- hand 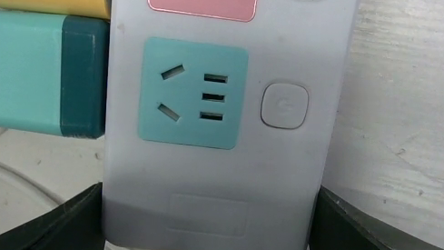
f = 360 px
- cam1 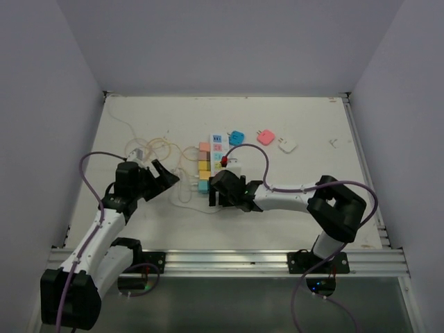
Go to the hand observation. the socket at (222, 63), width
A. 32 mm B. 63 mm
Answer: A
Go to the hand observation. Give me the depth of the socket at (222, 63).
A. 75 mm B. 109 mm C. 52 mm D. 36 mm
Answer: B
